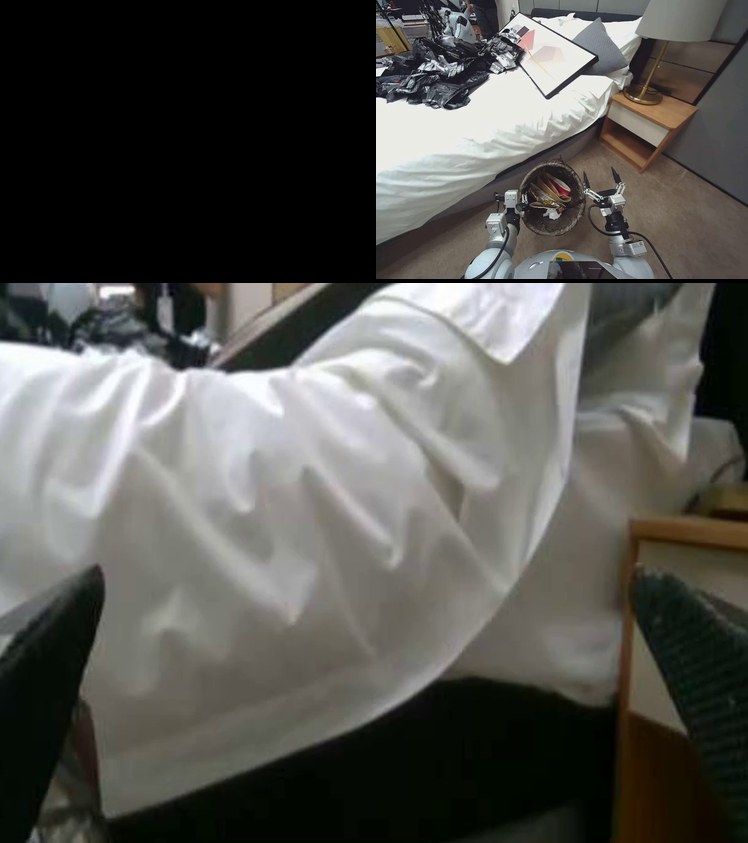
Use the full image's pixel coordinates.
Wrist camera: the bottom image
> The point at (5, 769) is how far from the camera?
Options: 21 cm | 13 cm | 8 cm
8 cm
> How far off is the point at (726, 778) from whoever took this picture?
Options: 7 cm | 10 cm | 15 cm | 23 cm
10 cm
> Compute the depth of the point at (685, 566) in camera coordinates.
Options: 34 cm | 60 cm
60 cm
> What's the distance to the point at (721, 621) from the camera position?
Options: 21 cm | 10 cm
10 cm
> Is the point at (637, 837) further back in the scene than the point at (3, 808)?
Options: Yes | No
Yes
> Is the point at (54, 621) less than 20 cm from the camera?
Options: No | Yes
Yes
